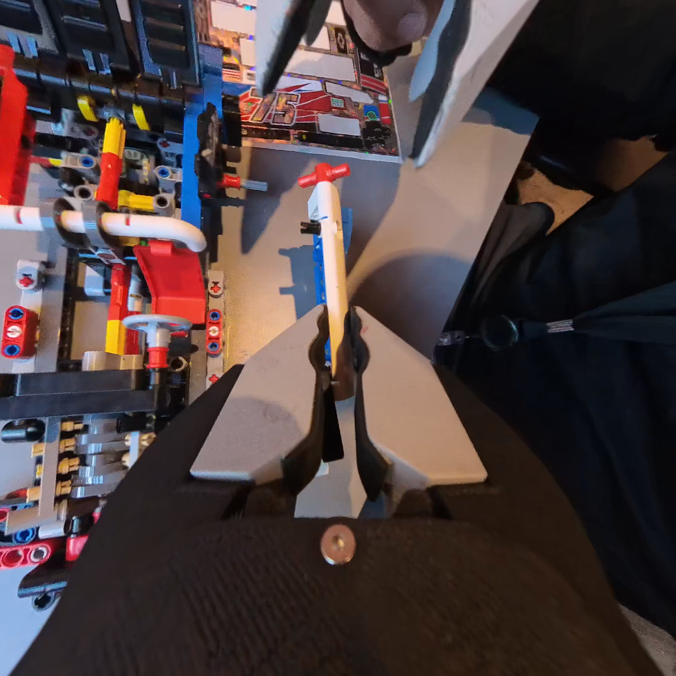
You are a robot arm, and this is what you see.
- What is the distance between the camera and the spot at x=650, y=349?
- Around 174 mm.
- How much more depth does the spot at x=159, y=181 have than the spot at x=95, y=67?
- Around 33 mm.
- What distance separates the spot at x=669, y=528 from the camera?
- Around 160 mm.
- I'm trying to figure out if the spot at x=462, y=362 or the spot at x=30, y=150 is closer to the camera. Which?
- The spot at x=30, y=150.
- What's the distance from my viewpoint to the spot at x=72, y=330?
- Around 152 mm.
